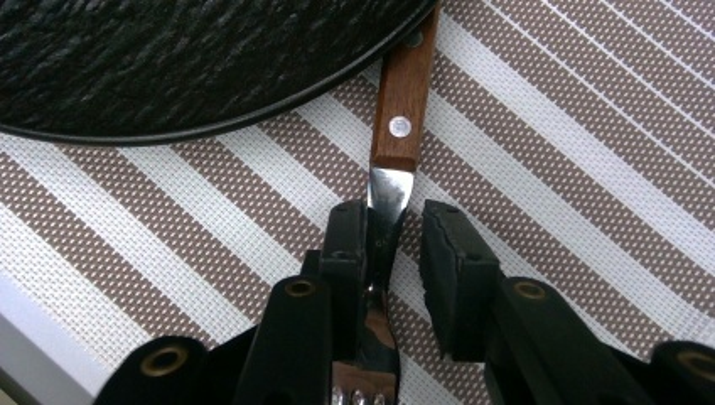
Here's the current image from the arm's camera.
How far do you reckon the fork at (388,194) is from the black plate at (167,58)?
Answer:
~71 mm.
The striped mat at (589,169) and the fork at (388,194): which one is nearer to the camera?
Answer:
The fork.
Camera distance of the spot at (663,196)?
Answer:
~116 mm.
